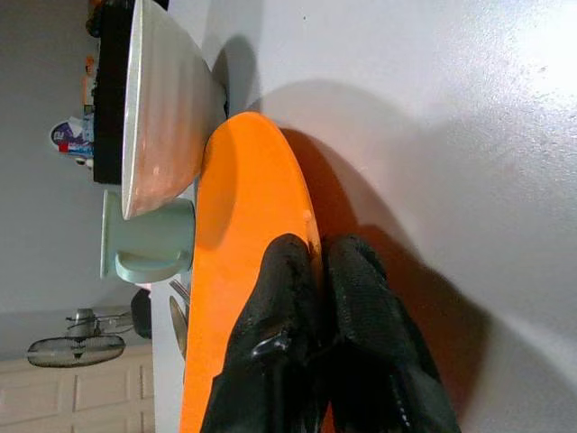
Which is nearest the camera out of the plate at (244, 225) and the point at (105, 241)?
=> The plate at (244, 225) is closer to the camera.
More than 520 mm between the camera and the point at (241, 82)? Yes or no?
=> no
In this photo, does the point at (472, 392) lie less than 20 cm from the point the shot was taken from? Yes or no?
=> yes
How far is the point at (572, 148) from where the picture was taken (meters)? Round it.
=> Its depth is about 0.07 m.
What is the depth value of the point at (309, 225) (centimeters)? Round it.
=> I'd say 10 cm.
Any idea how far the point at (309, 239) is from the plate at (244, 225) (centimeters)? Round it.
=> That's roughly 10 cm.
